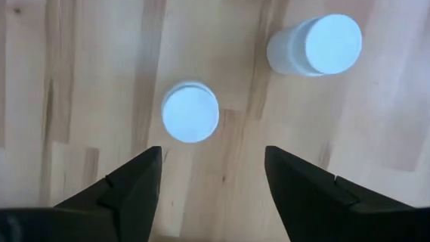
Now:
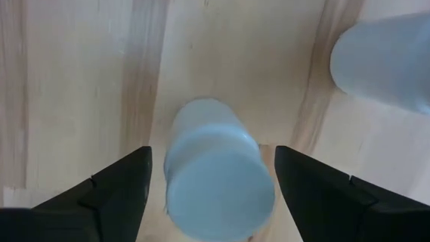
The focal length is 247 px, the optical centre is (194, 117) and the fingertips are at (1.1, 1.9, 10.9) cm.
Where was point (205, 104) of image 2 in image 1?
[189, 82]
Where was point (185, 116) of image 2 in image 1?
[174, 89]
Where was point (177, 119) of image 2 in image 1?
[170, 92]
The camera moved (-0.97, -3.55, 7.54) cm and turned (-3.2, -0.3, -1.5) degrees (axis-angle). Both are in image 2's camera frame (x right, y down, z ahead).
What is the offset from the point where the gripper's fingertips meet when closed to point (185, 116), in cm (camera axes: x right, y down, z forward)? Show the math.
Match in image 1: (174, 89)
Lens distortion: small
With the camera's turn undone = (174, 89) rotated by (3.2, 0.3, 1.5) degrees = (176, 74)
Parallax in y = 74 - 116 = -42 px
Pixels from centre = 74 - 117 = -43 px
Depth = (focal length * move down - pixels from centre * move ahead) / parallax = (247 * (-3.55) - (-43) * 7.54) / (-42) = (-876.85 - (-324.22)) / (-42) = -552.63 / (-42) = 13.2 cm
Right of the camera = (x - centre x) * depth / focal length = (185 - 194) * 13.2 / 247 = -0.5 cm
Down from the camera = (y - centre y) * depth / focal length = (116 - 117) * 13.2 / 247 = -0.1 cm
From the fingertips = (right, down, depth) - fingertips = (-0.5, -0.1, 13.2) - (1.1, 1.9, 10.9) = (-1.6, -2.0, 2.3) cm
If I closed now, would that point be between the fingertips? no
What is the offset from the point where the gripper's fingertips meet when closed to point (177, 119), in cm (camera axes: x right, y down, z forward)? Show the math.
Match in image 1: (170, 92)
Lens distortion: small
With the camera's turn undone = (170, 92) rotated by (3.2, 0.3, 1.5) degrees = (172, 77)
Parallax in y = 77 - 119 = -42 px
Pixels from centre = 77 - 117 = -40 px
Depth = (focal length * move down - pixels from centre * move ahead) / parallax = (247 * (-3.55) - (-40) * 7.54) / (-42) = (-876.85 - (-301.6)) / (-42) = -575.25 / (-42) = 13.7 cm
Right of the camera = (x - centre x) * depth / focal length = (177 - 194) * 13.7 / 247 = -0.9 cm
Down from the camera = (y - centre y) * depth / focal length = (119 - 117) * 13.7 / 247 = 0.1 cm
From the fingertips = (right, down, depth) - fingertips = (-0.9, 0.1, 13.7) - (1.1, 1.9, 10.9) = (-2.0, -1.8, 2.8) cm
If I closed now, would that point be between the fingertips? no
